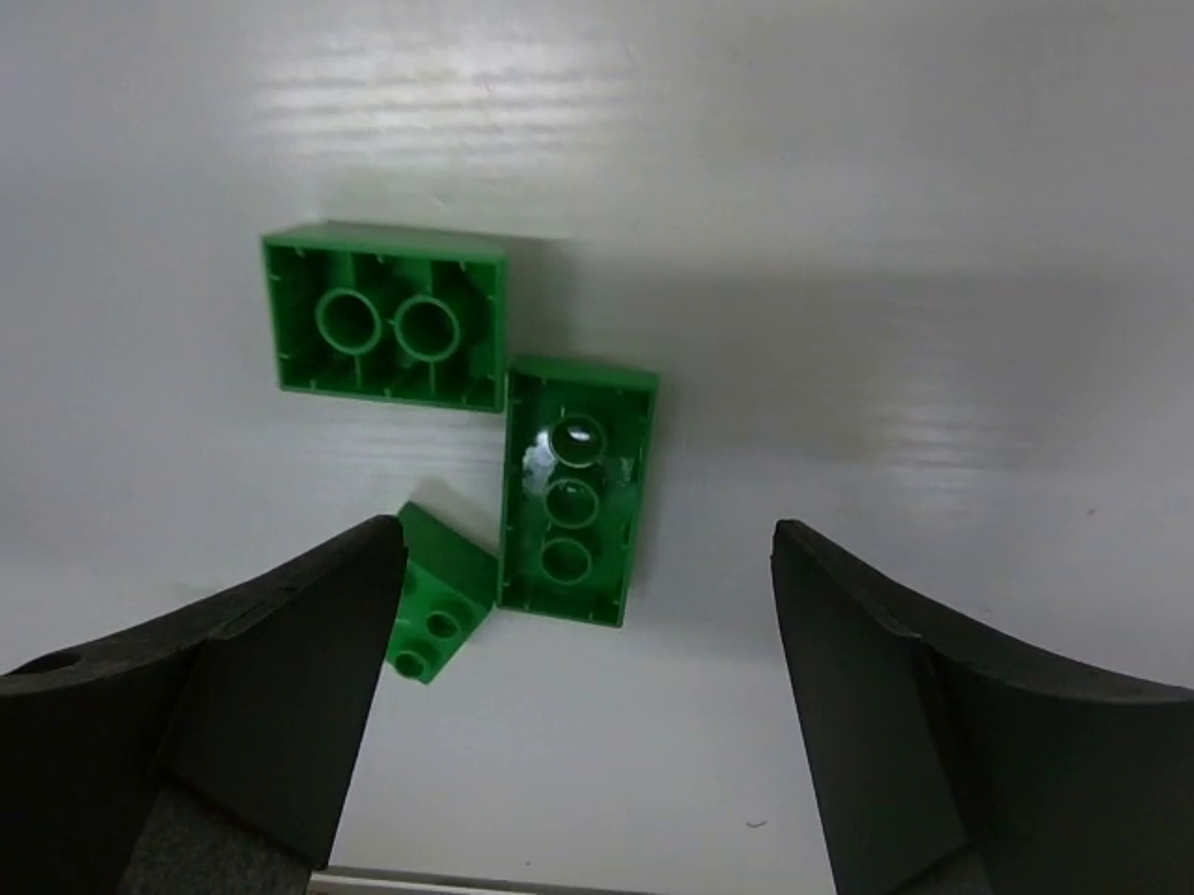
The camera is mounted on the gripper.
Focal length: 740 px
**Using top-left origin pixel coordinates, which of the green lego at pixel (579, 424) or the green brick at pixel (450, 588) has the maximum vertical coordinate?**
The green brick.

**Treated as a south-up map, would the green brick at pixel (450, 588) lie to the south of the green lego at pixel (579, 424)?**
No.

